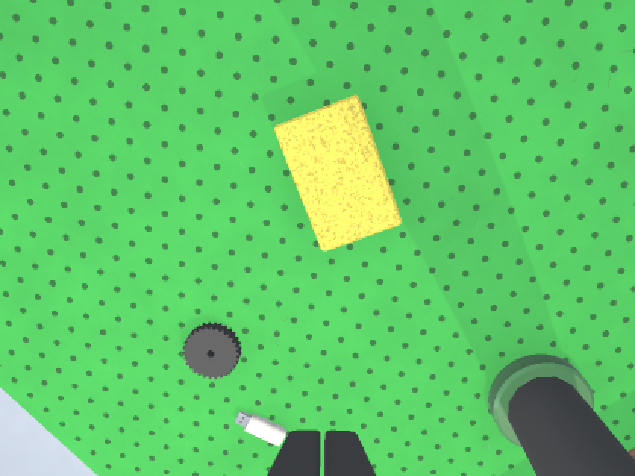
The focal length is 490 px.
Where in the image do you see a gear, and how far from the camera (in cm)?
[212, 350], 44.4 cm

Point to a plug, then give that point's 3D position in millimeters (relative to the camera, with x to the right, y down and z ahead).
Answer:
(261, 428), at (-53, 182, 463)

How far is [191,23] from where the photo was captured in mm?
392

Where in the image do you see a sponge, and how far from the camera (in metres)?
[338,173], 0.376 metres

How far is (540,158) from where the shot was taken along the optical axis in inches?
15.65

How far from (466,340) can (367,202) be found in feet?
0.547

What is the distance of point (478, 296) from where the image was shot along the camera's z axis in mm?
429

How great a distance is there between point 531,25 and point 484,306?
0.234 m

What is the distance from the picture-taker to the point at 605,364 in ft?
1.432

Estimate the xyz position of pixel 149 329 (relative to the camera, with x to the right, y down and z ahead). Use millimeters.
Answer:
(-156, 86, 458)

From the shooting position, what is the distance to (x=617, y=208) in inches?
15.86

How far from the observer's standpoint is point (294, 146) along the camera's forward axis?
374 mm

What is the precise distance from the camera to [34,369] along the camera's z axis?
0.476 metres

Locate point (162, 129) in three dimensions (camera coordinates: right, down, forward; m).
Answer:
(-0.128, -0.090, 0.413)

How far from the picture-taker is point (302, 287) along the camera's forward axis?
1.437 ft
